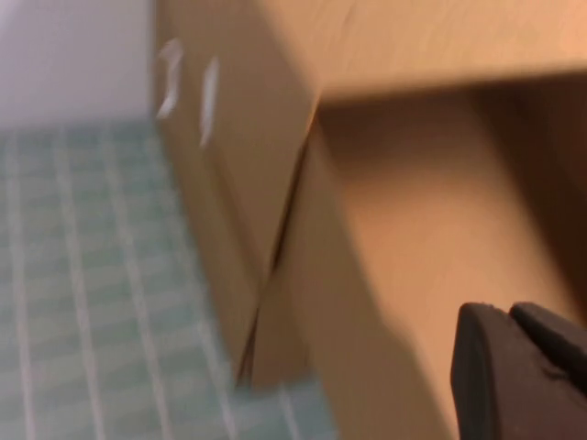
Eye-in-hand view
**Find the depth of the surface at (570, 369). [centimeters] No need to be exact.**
9 centimeters

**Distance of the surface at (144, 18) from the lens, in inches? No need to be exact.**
22 inches

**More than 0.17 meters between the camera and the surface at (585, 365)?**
No

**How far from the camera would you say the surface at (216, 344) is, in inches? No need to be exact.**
19 inches

